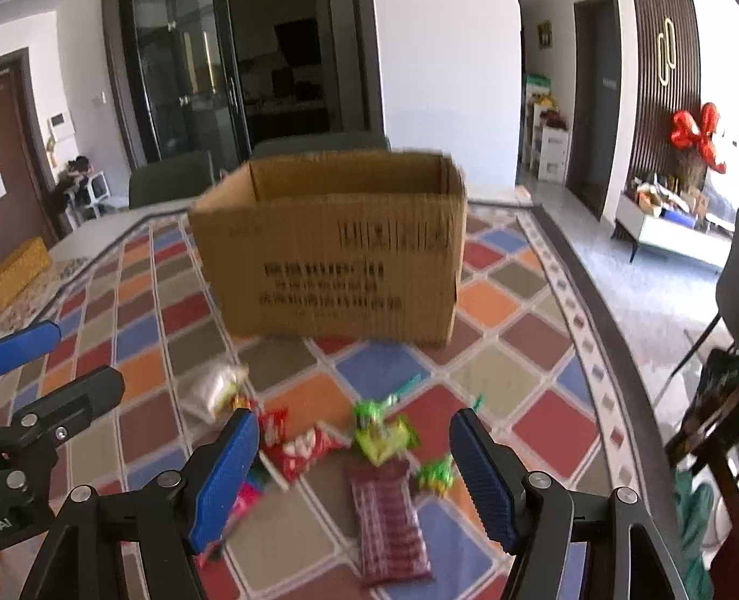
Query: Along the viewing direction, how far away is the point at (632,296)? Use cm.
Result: around 149.6 centimeters
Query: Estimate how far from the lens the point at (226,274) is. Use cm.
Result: around 28.7 centimeters
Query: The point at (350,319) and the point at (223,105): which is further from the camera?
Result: the point at (223,105)
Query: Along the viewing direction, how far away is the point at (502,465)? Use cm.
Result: around 7.5 centimeters
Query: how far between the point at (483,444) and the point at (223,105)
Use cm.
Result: around 189.2 centimeters
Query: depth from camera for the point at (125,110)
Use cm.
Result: around 134.2 centimeters
